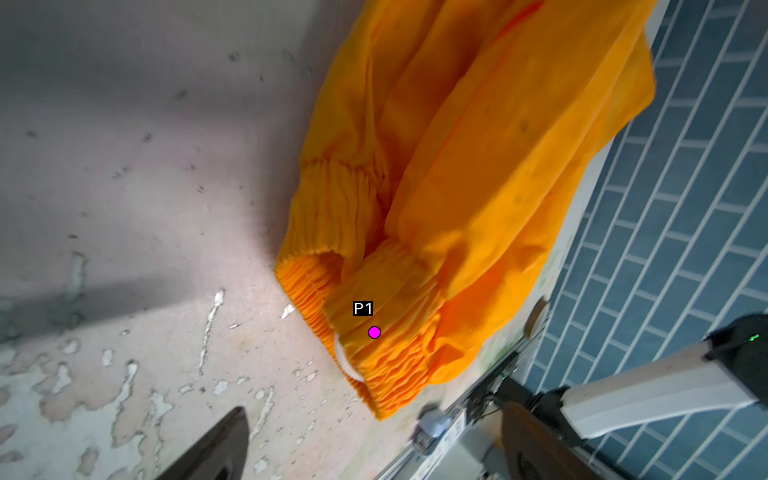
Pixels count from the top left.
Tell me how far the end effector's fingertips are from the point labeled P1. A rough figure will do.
3 cm.
